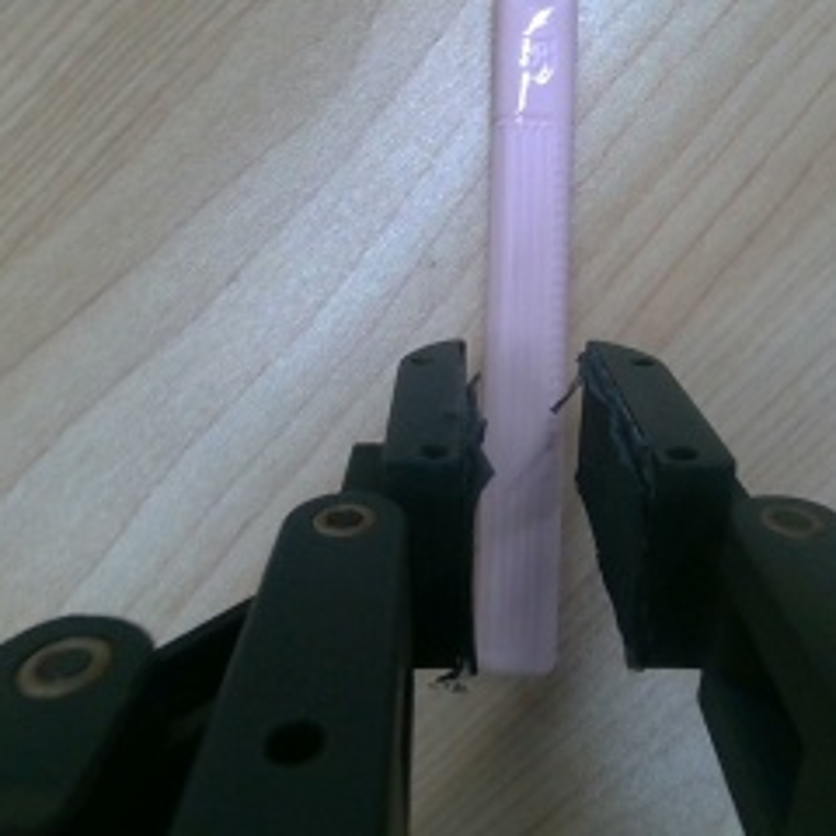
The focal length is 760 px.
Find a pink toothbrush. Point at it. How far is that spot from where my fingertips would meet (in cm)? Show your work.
Where the fingertips would meet: at (545, 431), depth ≈ 11.2 cm
Pink toothbrush: at (527, 329), depth ≈ 11.6 cm
Forward = object depth - fingertip depth = 11.6 - 11.2 = 0.4 cm
Right of the fingertips ≈ -0.2 cm
Down from the fingertips ≈ -1.6 cm
Total distance = √(forward² + right² + down²) = √(0.4² + (-0.2)² + (-1.6)²) = 1.7 cm
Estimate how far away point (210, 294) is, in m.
0.12
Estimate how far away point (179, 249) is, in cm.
12.1
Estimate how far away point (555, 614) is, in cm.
11.7
